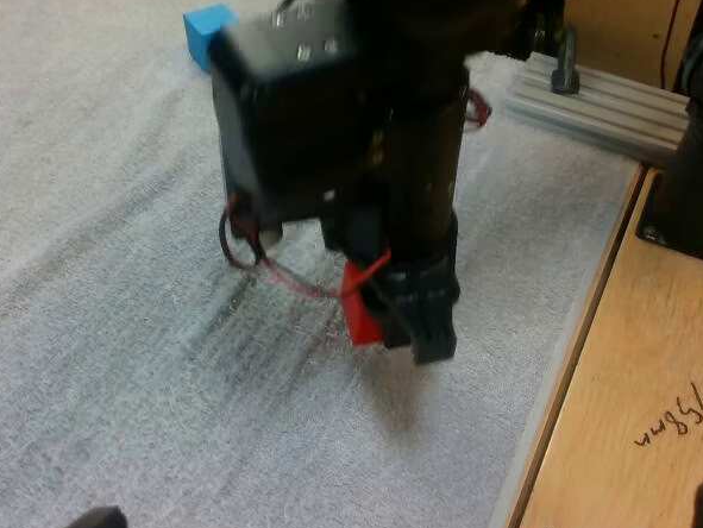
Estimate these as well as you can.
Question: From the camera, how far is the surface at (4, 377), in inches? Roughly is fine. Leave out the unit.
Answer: 16

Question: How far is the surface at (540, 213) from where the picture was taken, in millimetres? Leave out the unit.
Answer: 538

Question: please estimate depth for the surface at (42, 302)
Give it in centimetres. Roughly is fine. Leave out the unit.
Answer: 46

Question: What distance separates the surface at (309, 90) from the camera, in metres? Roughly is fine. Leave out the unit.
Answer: 0.25

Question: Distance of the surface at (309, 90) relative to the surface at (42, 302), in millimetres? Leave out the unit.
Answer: 280

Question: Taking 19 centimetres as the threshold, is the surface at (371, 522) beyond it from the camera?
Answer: yes

